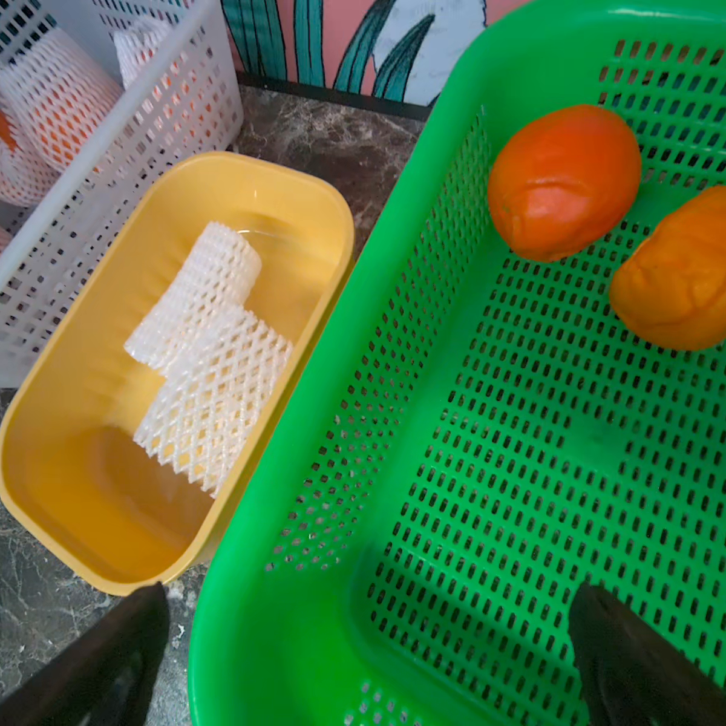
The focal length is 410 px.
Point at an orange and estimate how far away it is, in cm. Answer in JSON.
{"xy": [566, 170], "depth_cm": 20.8}
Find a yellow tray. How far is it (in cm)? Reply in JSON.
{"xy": [118, 515], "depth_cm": 27.2}
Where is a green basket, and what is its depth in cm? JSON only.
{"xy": [501, 455], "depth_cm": 23.9}
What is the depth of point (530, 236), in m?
0.230
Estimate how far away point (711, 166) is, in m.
0.232
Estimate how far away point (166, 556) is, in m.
0.247
